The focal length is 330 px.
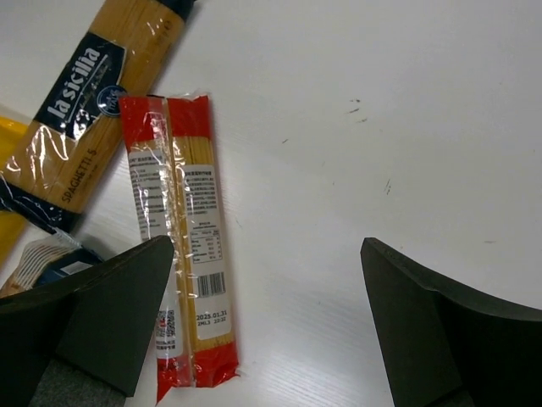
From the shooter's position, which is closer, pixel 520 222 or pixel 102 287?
pixel 102 287

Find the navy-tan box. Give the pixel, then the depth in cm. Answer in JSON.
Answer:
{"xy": [80, 110], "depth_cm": 31.9}

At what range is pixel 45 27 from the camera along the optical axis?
1.165ft

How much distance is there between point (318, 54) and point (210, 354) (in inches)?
12.66

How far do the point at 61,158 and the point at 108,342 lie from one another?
28.5 cm

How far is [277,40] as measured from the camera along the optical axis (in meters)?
0.36

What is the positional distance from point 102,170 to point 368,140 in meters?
0.28

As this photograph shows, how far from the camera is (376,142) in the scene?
1.152ft

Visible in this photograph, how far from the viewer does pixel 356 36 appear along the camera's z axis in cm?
36.1

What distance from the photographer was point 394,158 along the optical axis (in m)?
0.35

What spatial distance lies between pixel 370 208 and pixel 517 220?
0.16 metres

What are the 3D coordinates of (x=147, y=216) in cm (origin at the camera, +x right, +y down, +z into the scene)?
(-12.1, 1.4, 30.6)

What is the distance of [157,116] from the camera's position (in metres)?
0.32

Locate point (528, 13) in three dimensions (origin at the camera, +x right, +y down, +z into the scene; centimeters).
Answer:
(27.8, -20.8, 36.7)

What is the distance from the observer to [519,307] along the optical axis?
0.246ft

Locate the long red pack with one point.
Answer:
[179,246]

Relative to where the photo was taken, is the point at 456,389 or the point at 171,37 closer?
the point at 456,389

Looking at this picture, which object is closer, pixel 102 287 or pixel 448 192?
pixel 102 287

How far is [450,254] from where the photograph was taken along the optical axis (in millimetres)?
343
